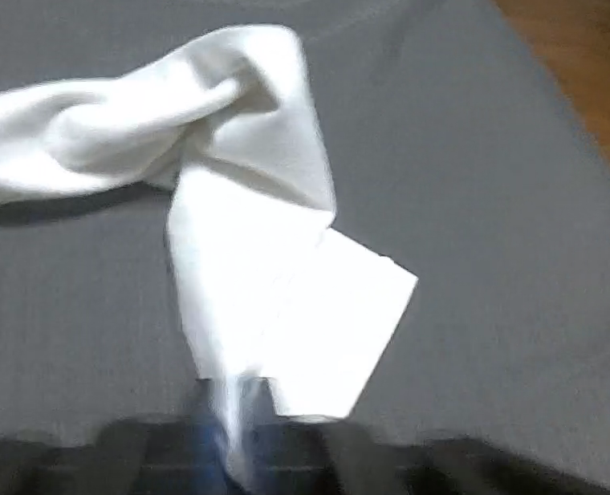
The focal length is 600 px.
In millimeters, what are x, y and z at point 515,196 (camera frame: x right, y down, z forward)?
(101, -24, 273)

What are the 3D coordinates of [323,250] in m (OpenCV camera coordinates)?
(0.007, 0.001, 0.217)

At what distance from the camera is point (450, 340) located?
21.3 centimetres

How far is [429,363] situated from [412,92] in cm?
15.6

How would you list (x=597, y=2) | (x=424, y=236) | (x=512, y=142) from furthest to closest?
(x=597, y=2) > (x=512, y=142) > (x=424, y=236)

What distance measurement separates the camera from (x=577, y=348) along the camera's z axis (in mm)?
226

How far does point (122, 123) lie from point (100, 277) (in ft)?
0.173

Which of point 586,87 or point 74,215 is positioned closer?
point 74,215

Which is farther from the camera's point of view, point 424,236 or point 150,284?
point 424,236

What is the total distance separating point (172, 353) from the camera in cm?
18.5

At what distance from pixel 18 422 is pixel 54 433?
0.012 metres

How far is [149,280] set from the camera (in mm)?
199

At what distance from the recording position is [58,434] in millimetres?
159

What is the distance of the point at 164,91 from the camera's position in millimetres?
197

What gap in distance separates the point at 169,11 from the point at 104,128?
5.92 inches

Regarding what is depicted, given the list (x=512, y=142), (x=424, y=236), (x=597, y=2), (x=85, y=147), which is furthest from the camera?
(x=597, y=2)

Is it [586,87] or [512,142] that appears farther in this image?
[586,87]

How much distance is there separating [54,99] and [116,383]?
9.1 cm

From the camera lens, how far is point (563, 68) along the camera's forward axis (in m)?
1.353

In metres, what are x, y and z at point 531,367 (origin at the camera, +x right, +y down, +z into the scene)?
(0.087, 0.045, 0.215)

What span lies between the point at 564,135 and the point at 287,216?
205mm

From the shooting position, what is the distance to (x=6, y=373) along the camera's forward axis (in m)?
0.166

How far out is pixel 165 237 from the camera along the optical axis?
0.212 metres
